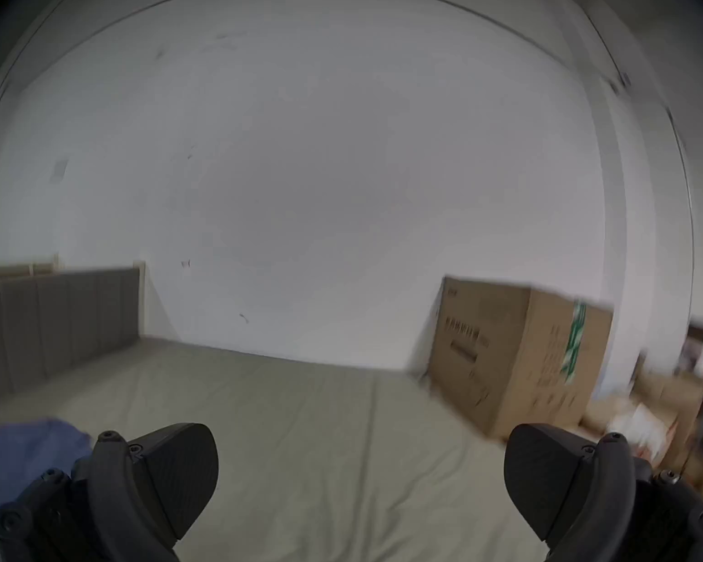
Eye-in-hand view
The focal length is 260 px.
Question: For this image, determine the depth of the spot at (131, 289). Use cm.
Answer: 95.1

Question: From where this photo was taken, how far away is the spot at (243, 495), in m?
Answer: 0.338

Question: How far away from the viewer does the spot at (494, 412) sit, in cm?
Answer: 64.3

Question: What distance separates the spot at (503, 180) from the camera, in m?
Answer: 1.188

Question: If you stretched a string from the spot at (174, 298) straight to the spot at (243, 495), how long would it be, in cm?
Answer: 105.0

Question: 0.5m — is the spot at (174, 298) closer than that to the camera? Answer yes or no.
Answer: No

